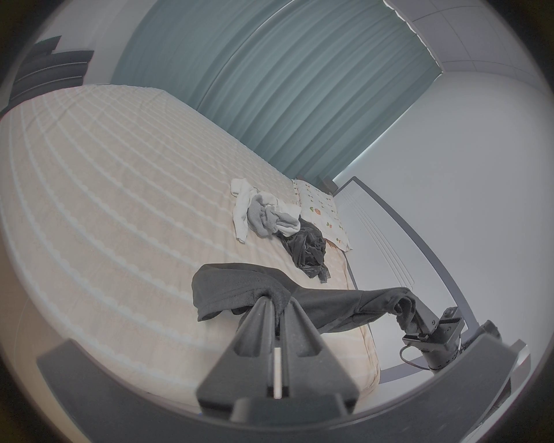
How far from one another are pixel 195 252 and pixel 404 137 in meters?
1.754

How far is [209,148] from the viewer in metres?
0.727

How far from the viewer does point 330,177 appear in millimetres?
1727

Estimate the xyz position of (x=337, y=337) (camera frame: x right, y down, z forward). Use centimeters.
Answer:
(21.5, 41.3, 42.8)

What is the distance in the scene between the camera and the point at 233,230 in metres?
0.465

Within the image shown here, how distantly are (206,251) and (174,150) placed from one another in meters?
0.466

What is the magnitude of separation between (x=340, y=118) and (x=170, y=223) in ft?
5.687

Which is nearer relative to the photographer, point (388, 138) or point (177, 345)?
point (177, 345)

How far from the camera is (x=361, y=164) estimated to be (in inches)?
54.20

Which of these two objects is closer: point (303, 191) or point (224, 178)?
point (224, 178)

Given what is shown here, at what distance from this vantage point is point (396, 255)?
641mm

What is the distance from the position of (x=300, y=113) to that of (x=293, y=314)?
169.3 centimetres

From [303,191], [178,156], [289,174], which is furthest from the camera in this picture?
[289,174]

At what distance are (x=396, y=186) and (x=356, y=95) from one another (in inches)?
42.64

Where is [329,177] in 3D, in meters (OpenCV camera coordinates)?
(0.637, -0.530, 1.718)

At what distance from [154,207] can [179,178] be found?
16.4 cm

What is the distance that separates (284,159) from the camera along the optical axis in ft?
5.251

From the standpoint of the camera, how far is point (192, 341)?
7.88 inches

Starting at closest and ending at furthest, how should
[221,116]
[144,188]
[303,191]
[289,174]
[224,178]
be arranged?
[144,188]
[224,178]
[303,191]
[221,116]
[289,174]

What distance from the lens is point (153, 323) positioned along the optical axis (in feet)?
0.578

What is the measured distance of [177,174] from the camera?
1.458 feet

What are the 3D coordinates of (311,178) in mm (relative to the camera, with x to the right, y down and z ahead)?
(423, -512, 1749)

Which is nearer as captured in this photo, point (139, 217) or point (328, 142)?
point (139, 217)
